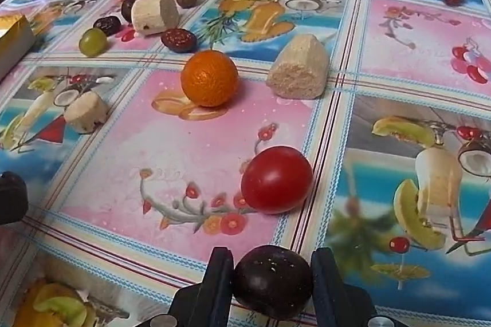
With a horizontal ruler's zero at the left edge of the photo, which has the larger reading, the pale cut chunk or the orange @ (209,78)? The pale cut chunk.
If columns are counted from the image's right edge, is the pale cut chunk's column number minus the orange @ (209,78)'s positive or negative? Negative.
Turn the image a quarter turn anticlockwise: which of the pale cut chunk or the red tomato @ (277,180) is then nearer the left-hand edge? The pale cut chunk.
